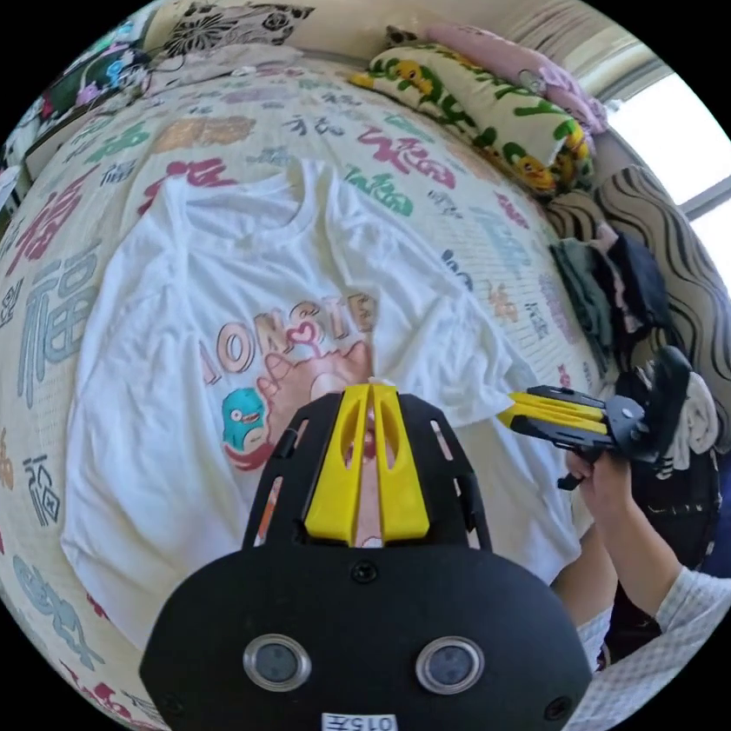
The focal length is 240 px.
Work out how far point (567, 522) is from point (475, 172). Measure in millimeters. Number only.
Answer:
907
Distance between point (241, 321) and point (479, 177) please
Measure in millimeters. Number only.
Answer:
746
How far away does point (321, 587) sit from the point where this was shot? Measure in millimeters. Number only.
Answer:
39
